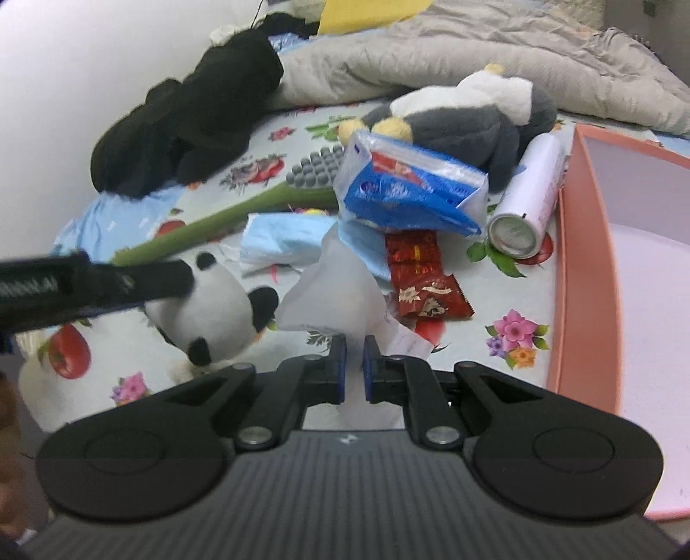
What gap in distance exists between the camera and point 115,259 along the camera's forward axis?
401 mm

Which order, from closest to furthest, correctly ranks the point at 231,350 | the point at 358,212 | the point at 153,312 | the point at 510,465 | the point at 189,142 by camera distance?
the point at 510,465
the point at 153,312
the point at 231,350
the point at 358,212
the point at 189,142

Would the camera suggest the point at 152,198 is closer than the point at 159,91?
Yes

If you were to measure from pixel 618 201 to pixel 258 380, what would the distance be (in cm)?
40.4

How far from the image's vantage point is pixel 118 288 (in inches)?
3.94

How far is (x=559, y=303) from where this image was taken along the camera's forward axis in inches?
9.38

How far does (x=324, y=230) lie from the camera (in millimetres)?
321

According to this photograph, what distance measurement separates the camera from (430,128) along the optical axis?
29.9 centimetres

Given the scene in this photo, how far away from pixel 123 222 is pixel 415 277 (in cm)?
58.5

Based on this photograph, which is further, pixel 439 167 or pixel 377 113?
pixel 377 113

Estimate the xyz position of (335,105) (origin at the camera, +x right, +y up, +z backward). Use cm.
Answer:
(-3.2, 34.3, -62.5)

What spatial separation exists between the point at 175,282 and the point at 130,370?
0.258m

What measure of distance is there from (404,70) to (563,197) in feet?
1.321

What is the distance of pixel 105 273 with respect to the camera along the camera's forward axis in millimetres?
92

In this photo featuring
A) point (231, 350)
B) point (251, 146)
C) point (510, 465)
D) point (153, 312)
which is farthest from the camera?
point (251, 146)

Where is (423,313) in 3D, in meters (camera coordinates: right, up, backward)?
(0.063, -0.042, -0.271)

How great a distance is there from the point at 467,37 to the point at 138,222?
0.891m

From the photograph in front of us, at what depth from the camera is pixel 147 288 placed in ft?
0.385

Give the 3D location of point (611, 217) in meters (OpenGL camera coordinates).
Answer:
(0.318, 0.058, -0.291)

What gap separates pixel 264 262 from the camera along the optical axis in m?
0.345

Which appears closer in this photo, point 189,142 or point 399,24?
point 189,142

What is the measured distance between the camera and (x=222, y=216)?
408 mm

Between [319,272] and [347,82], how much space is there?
57.9 centimetres
